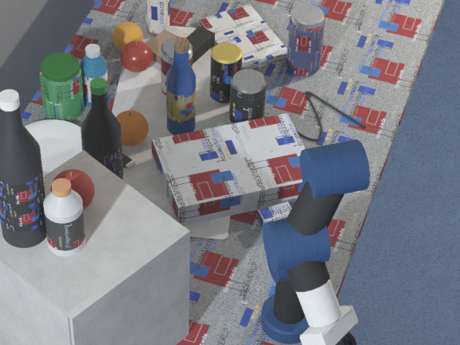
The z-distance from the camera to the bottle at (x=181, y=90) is 2.60m.
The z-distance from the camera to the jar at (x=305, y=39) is 2.75m.
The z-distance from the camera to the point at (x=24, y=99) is 3.18m.
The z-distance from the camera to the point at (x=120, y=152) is 2.46m.
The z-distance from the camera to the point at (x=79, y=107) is 2.70m.
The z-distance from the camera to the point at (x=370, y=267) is 3.50m.
